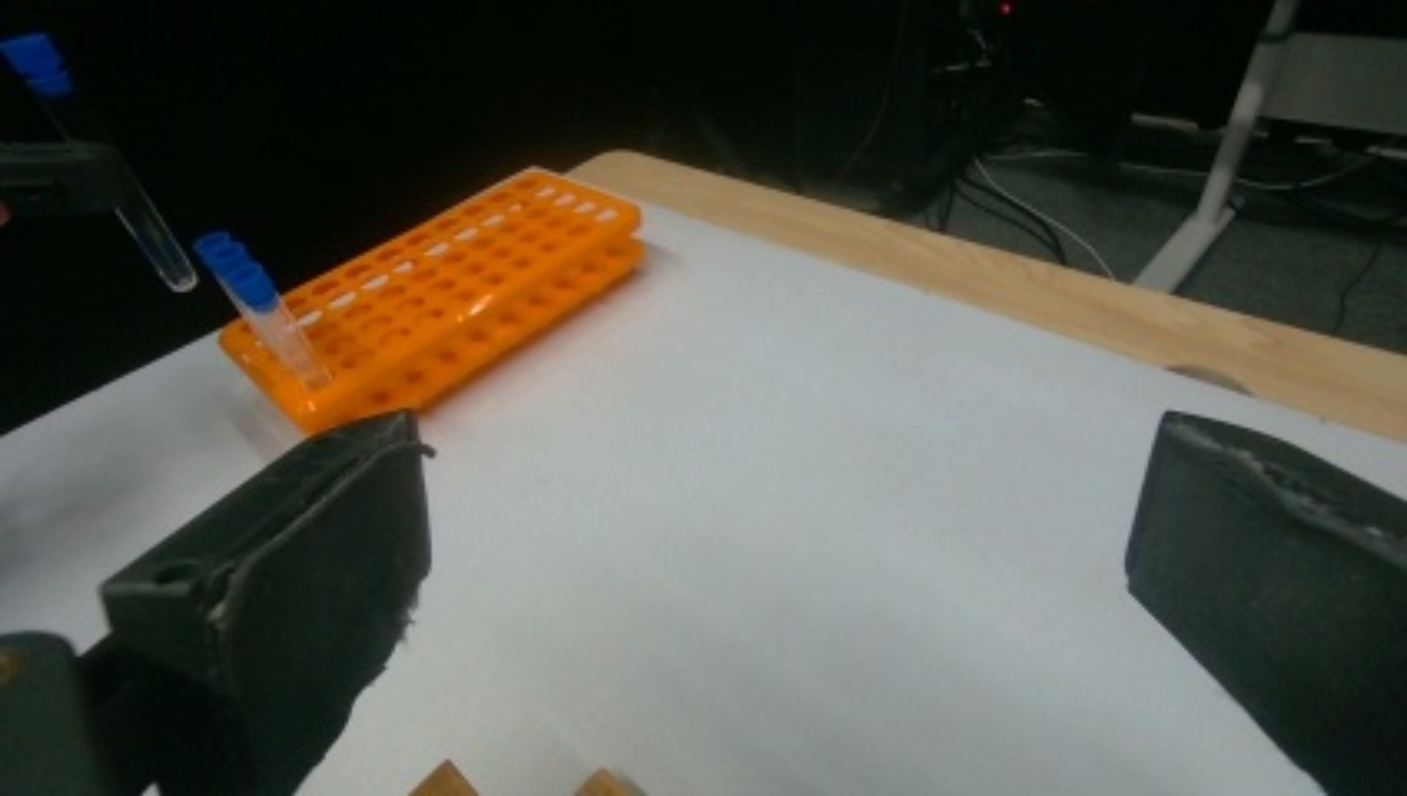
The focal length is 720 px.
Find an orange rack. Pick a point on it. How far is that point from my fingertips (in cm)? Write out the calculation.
Where the fingertips would meet: at (759, 439), depth ~ 11.2 cm
Orange rack: at (416, 313), depth ~ 41.1 cm
Ahead = object depth - fingertip depth = 41.1 - 11.2 = 29.9 cm
Right of the fingertips ~ -17.2 cm
Down from the fingertips ~ -5.4 cm
Distance = sqrt(ahead**2 + right**2 + down**2) = sqrt(29.9**2 + (-17.2)**2 + (-5.4)**2) = 34.9 cm
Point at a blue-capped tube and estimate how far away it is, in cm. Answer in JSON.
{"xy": [41, 71], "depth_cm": 28.9}
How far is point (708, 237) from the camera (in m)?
0.53
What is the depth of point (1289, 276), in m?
1.38
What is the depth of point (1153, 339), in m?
0.41
